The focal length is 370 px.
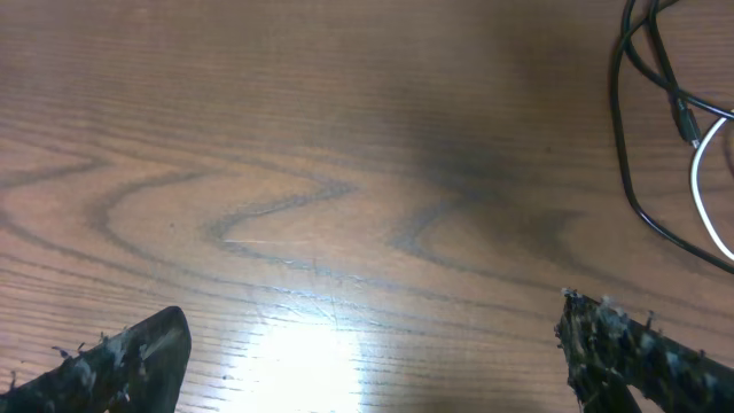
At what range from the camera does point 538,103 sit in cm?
26.7

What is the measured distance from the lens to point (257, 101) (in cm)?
28.3

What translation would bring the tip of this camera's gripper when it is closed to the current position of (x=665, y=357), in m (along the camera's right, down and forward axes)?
(0.054, -0.008, -0.029)

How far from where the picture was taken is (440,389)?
0.251 meters

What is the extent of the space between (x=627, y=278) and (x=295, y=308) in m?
0.229

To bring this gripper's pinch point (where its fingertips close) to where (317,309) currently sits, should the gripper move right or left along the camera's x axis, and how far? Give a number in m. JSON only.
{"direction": "left", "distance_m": 0.033}

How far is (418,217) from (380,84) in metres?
0.103

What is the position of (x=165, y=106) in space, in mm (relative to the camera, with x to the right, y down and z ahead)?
(-154, -77, 288)

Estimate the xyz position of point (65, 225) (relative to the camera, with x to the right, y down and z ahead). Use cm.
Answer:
(-22.9, 1.6, 28.4)

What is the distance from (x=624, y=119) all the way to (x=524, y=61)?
0.267 ft

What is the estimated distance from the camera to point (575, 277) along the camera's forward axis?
0.829ft

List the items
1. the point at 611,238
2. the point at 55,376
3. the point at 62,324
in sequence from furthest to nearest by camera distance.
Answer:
the point at 62,324, the point at 611,238, the point at 55,376

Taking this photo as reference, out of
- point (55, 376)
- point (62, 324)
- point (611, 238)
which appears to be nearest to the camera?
point (55, 376)

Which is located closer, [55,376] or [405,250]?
[55,376]

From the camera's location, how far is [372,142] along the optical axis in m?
0.273

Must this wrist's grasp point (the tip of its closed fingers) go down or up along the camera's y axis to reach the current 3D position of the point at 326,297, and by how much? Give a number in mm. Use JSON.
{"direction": "down", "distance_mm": 31}

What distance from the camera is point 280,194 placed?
274 mm

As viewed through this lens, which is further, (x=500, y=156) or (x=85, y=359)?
(x=500, y=156)

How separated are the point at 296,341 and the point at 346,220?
92mm

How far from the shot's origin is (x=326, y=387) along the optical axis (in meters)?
0.257

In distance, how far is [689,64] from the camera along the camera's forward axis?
0.861 feet

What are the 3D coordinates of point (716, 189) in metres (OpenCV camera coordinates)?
(0.241, -0.010, 0.252)

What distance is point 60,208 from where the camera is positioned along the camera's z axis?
286 mm

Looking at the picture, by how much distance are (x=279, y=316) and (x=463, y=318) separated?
0.129 metres

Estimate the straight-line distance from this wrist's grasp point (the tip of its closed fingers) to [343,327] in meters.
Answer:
0.174

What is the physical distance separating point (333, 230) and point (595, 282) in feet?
0.604
